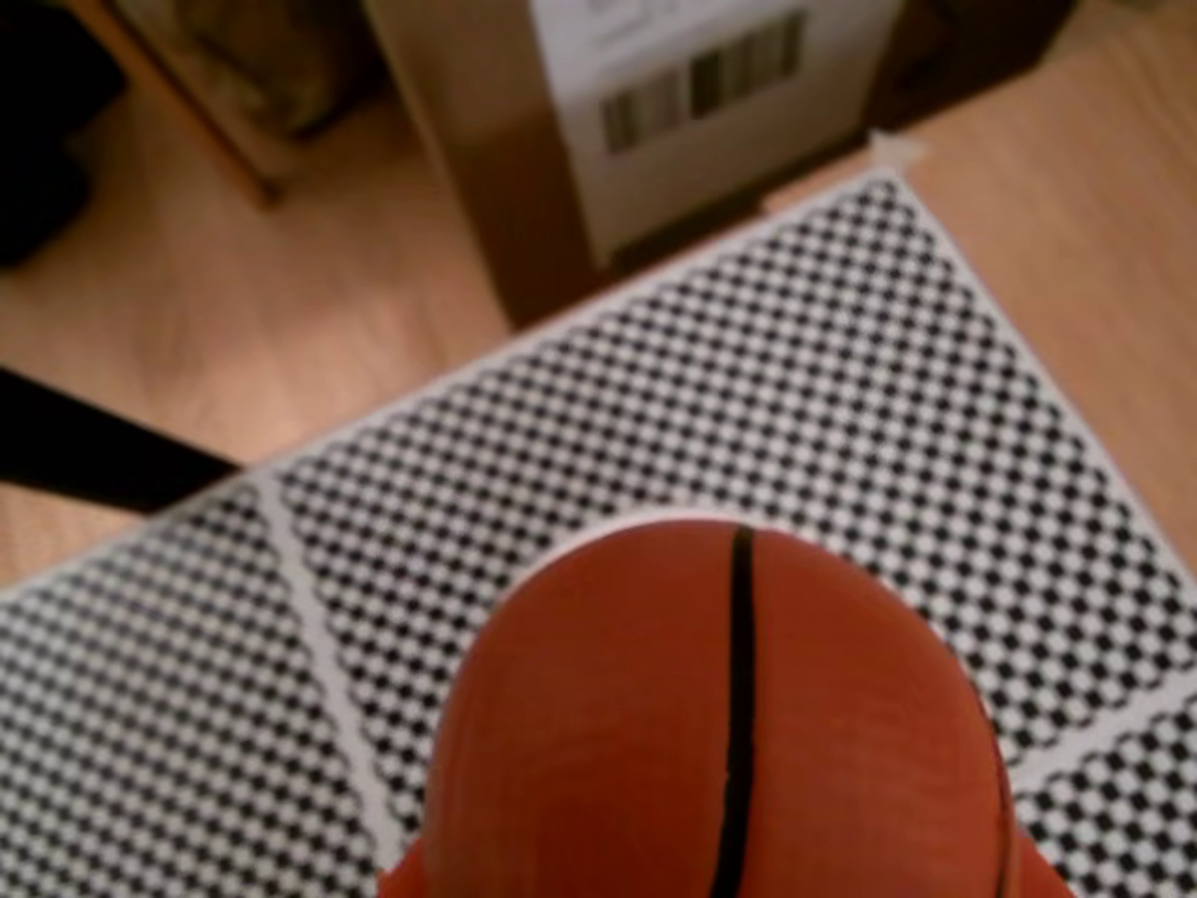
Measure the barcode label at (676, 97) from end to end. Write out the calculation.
True span ≈ 12.0 cm
Endpoints: (605, 131), (801, 38)
Span in the image = √((801 - 605)² + (131 - 38)²) = 217 px
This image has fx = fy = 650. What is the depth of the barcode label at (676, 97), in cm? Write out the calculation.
Distance from the camera = focal length · true span / span in the image = 650 · 12.0 / 217 = 35.9 cm
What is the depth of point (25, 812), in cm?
22.9
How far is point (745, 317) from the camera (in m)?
0.249
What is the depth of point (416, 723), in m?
0.225
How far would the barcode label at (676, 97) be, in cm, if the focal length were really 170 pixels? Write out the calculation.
Distance from the camera = focal length · true span / span in the image = 170 · 12.0 / 217 = 9.4 cm
